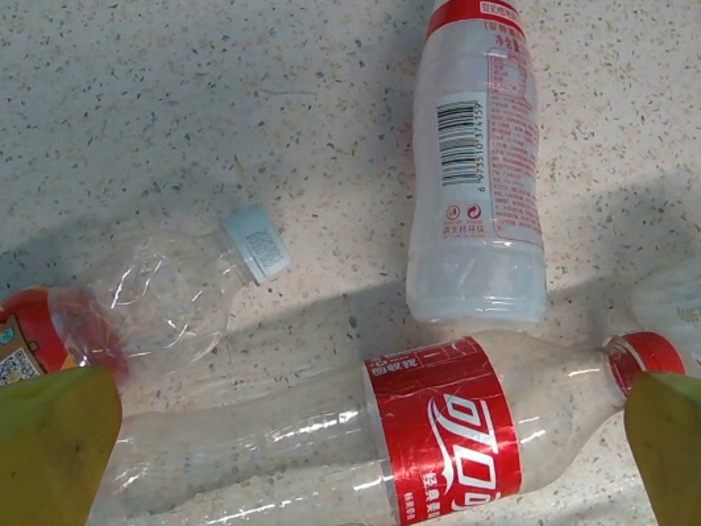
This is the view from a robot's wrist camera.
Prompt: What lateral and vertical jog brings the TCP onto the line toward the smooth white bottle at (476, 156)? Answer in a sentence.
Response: You'd go 1.6 inches right and 0.0 inches up.

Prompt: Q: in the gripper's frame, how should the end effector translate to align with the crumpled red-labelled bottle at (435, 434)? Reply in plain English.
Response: 0.9 inches right and 2.9 inches down to line up with the crumpled red-labelled bottle at (435, 434).

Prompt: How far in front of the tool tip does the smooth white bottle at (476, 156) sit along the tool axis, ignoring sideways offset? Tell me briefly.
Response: Roughly 4.8 inches ahead of the tips.

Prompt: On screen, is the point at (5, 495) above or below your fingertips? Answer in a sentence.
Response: In the photo, the point at (5, 495) is below the fingertips.

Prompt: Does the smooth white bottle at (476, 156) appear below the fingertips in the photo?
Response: No.

